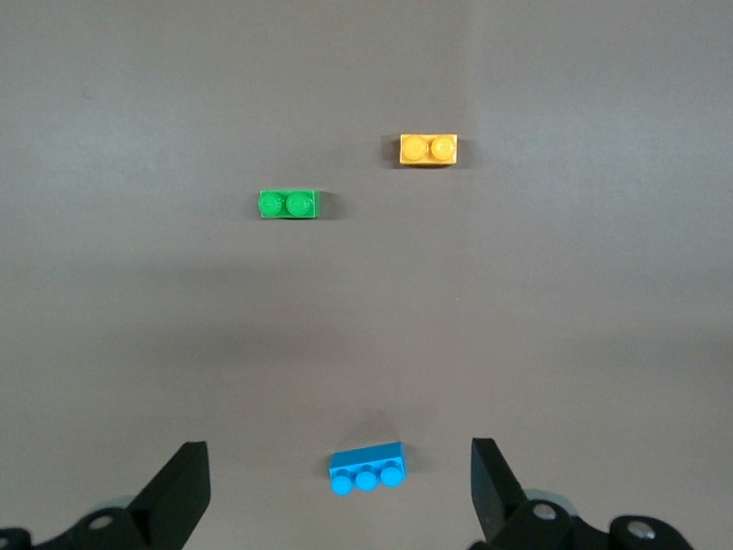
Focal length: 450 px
finger alignment to the green brick @ (278, 203):
9.1 centimetres to the left; 11.8 centimetres up.
tool tip to the yellow block along axis:
33.7 centimetres.
gripper-frame offset to the blue brick @ (368, 466):
0.7 centimetres to the right; 20.5 centimetres down; 37.3 centimetres forward.
fingertip plane to the green brick @ (278, 203):
33.8 centimetres.
side offset the yellow block:
6.5 centimetres to the right.
